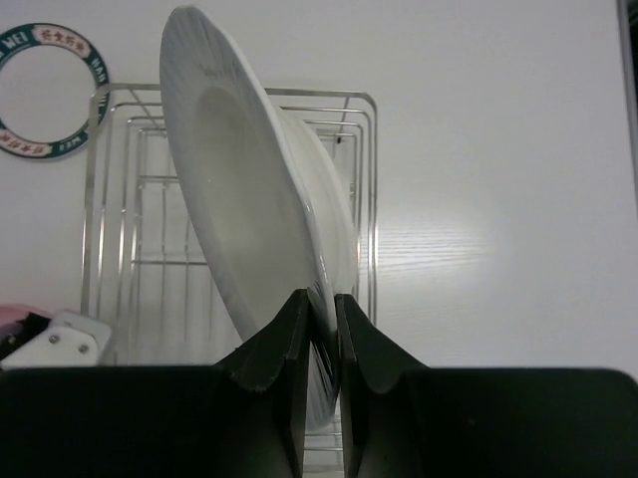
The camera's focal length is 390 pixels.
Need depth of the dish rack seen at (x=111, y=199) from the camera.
Looks like 0.516 metres.
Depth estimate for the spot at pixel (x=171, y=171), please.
0.519 metres or so.
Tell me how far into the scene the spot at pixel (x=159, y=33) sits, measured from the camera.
Approximately 0.534 metres.
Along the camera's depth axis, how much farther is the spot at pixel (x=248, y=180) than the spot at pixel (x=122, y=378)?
Roughly 0.164 metres.
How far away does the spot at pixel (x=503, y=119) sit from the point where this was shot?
0.545 metres, roughly.
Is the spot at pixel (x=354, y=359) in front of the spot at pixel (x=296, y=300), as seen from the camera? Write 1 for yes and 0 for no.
1
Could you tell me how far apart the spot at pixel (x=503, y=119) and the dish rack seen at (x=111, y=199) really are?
approx 0.546 metres
